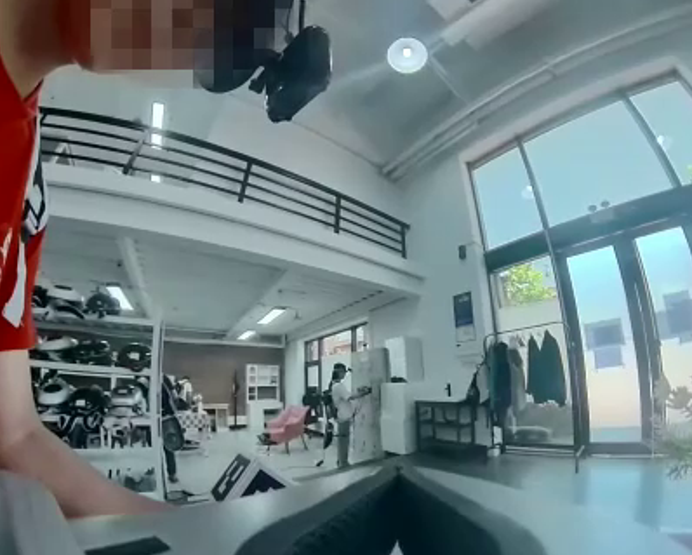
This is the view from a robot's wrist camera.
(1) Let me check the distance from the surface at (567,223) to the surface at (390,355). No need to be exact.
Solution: About 2.89 m.
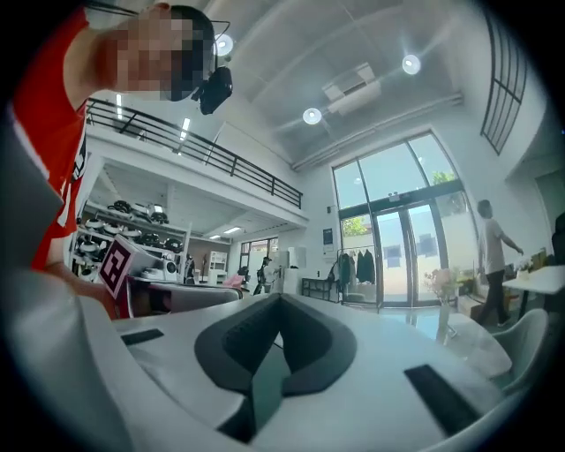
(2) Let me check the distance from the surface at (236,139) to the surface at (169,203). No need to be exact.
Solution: About 2.51 m.
